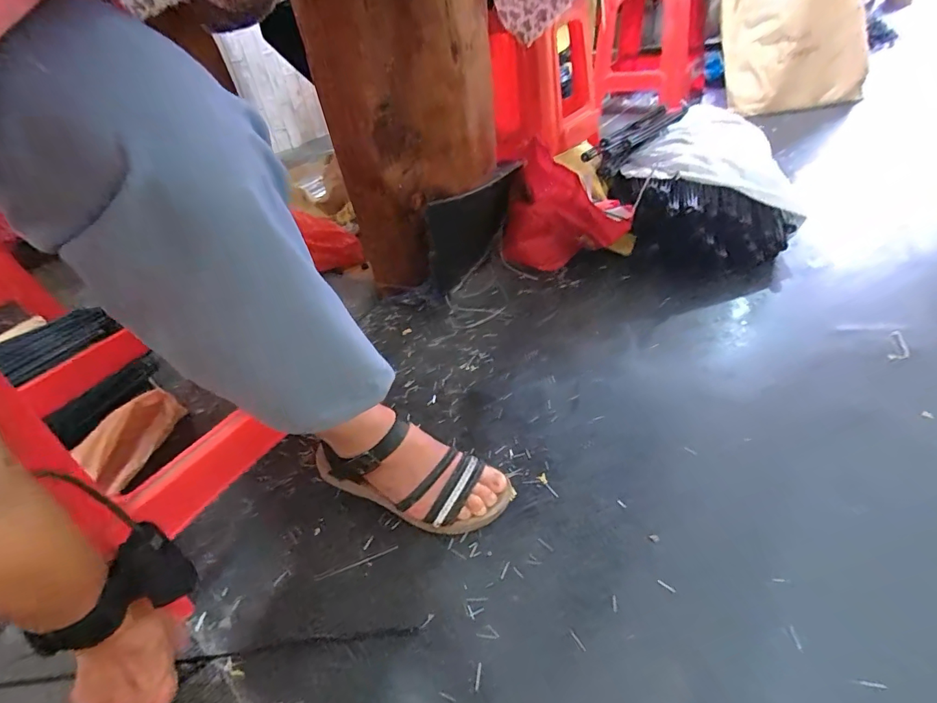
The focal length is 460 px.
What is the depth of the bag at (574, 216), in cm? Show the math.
Endpoints: (547, 148), (512, 264)
Physical span ≈ 25.4 cm
Apparent span = √((547 - 512)² + (264 - 148)²) = 121 px
Distance from the camera = focal length × physical span / apparent span = 460 × 25.4 / 121 = 96.6 cm
